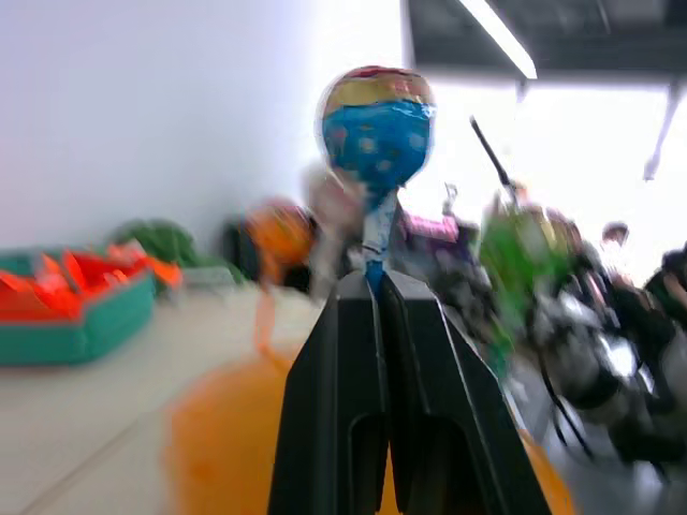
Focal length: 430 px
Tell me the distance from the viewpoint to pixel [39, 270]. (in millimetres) Close to 582 mm.
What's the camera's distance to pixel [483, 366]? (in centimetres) About 6.5 cm.
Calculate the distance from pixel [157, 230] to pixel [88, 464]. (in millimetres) About 631 mm.
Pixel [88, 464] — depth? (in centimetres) About 37.1 cm.
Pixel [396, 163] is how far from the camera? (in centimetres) Maybe 10.6 cm.
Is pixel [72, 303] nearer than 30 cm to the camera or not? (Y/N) N
